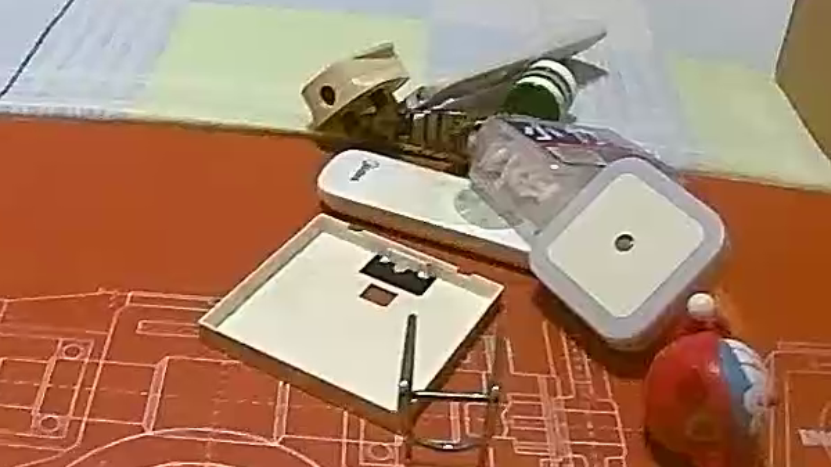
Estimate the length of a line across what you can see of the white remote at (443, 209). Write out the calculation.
Actual span ≈ 9.1 cm
Opposite edges: (320, 172), (517, 232)
Apparent span = sqrt((517 - 320)^2 + (232 - 172)^2) = 206 px
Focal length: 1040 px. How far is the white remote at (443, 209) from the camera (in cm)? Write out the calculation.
Depth = focal length * actual span / apparent span = 1040 * 9.1 / 206 = 45.9 cm
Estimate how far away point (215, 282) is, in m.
0.409
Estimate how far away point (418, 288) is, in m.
0.415
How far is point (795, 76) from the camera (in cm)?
57.3
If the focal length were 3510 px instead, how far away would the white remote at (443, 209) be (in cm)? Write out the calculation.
Depth = focal length * actual span / apparent span = 3510 * 9.1 / 206 = 155.1 cm
